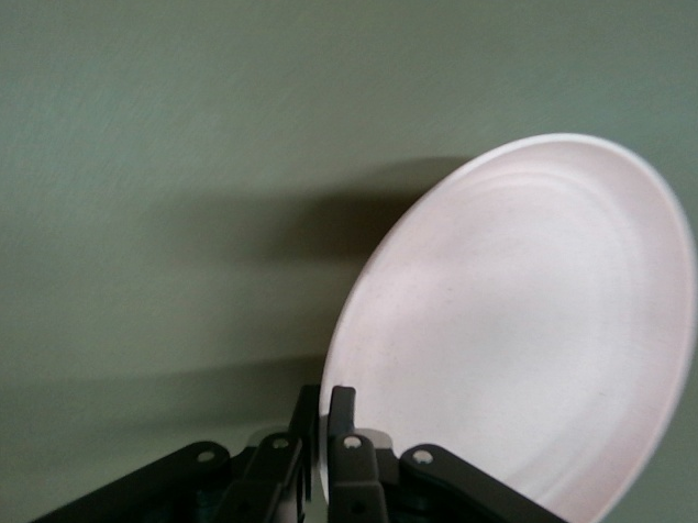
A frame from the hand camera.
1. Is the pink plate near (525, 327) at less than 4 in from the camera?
no
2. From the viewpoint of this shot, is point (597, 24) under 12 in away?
yes
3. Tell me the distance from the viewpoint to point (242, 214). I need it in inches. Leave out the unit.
7.0
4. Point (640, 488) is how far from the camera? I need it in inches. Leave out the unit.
9.8
